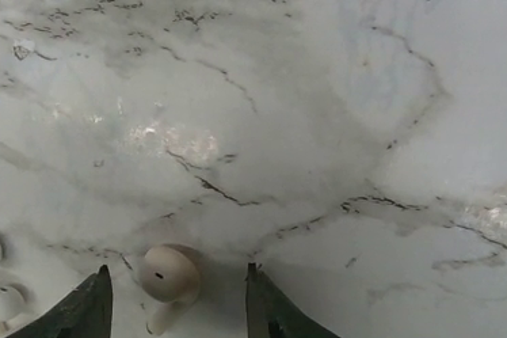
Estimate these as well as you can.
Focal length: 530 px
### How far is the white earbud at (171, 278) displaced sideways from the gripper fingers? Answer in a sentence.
The off-center distance of the white earbud at (171, 278) from the gripper centerline is 0.002 meters to the left.

